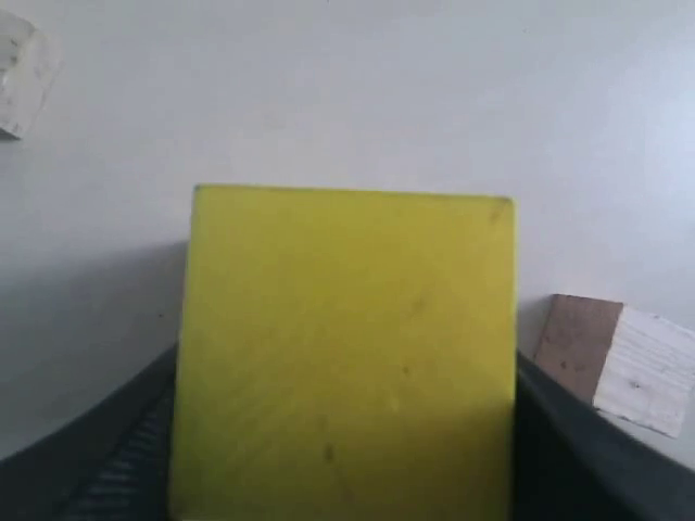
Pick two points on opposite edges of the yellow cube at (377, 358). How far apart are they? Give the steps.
True span ≈ 5.3 cm
Edge pixels: (178, 351), (515, 364)
Span in pixels = √((515 - 178)² + (364 - 351)²) = 337 px
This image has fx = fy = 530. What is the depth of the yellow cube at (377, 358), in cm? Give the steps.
Depth = focal length · true span / span in pixels = 530 · 5.3 / 337 = 8.3 cm
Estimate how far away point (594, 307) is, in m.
0.253
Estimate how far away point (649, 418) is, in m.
0.239
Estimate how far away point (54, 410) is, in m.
0.229
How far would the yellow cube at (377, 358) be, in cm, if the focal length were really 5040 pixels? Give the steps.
Depth = focal length · true span / span in pixels = 5040 · 5.3 / 337 = 79.3 cm
